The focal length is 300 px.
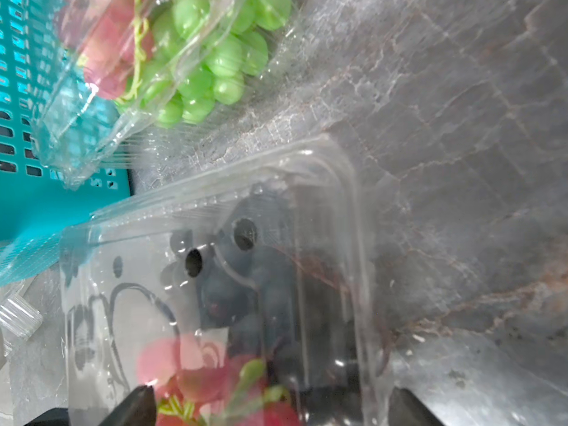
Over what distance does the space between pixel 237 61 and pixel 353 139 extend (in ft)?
0.215

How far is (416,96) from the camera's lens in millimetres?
123

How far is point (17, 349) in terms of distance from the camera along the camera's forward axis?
0.518 m

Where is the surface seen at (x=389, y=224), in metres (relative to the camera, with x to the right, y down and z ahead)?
(0.044, 0.005, 0.129)

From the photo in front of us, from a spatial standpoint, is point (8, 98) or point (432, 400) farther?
point (8, 98)

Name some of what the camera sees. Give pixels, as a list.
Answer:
- dark grapes (228, 295)
- back container (65, 135)

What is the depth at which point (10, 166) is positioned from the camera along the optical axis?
0.575ft

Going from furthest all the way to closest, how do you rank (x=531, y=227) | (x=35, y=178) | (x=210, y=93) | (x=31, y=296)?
(x=31, y=296) > (x=35, y=178) > (x=210, y=93) > (x=531, y=227)

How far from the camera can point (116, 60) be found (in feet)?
0.444

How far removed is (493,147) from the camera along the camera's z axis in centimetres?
10.9

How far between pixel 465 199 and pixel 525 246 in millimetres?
23

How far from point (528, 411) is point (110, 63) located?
20.5 cm

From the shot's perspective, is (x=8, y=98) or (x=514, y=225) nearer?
(x=514, y=225)

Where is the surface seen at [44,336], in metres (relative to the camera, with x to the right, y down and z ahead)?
(-0.344, 0.166, 0.419)

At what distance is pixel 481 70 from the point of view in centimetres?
11.1

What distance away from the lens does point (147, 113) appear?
5.86 inches

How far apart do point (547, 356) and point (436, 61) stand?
0.337 ft

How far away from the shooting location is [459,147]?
114mm
